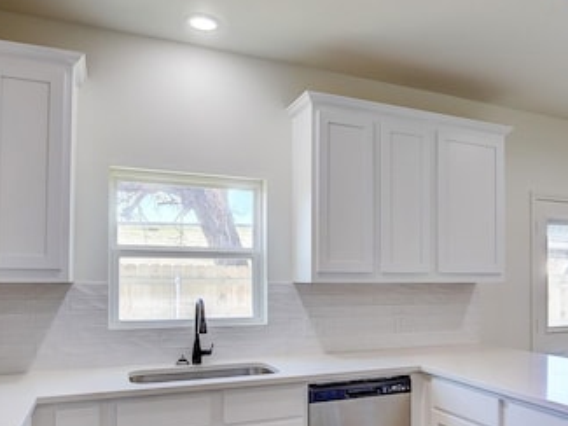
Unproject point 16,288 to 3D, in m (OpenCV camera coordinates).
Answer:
(-1.30, 0.39, 2.70)

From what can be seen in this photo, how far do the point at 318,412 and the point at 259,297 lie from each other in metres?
0.87

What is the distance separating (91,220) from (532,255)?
312cm

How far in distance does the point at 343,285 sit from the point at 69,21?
6.85 feet

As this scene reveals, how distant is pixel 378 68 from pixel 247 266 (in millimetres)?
1509

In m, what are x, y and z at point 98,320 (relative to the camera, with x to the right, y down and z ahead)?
(-0.96, 0.58, 2.82)

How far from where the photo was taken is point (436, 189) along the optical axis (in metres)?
3.22

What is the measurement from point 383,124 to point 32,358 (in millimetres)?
2276

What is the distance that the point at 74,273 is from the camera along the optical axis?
9.25 feet

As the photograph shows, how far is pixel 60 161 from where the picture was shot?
2.53 metres

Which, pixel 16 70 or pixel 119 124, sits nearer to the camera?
pixel 16 70

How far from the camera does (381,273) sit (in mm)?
3049

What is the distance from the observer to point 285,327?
3.13 meters

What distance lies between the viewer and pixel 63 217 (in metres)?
2.52

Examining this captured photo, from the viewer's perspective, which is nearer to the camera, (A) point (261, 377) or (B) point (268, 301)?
(A) point (261, 377)

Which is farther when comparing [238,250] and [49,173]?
[238,250]

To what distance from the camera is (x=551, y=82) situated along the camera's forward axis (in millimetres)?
3468

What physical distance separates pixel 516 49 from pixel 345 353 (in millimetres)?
2086

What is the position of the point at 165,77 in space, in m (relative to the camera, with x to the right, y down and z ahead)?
(-0.64, -0.74, 3.13)

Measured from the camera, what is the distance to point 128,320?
290cm

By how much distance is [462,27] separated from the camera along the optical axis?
282cm
